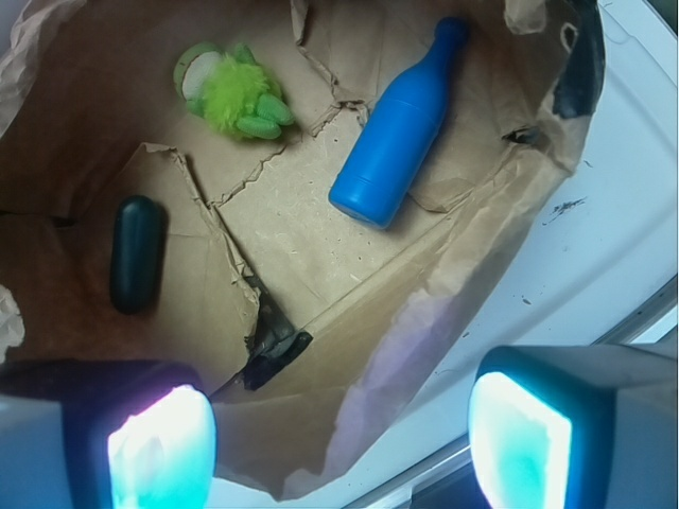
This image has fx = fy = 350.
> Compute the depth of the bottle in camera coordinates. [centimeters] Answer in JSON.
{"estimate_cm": 15.8}
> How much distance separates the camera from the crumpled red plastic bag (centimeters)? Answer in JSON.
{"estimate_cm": null}
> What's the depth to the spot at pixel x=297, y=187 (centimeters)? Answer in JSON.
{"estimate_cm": 20.5}
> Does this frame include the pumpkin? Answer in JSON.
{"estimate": false}
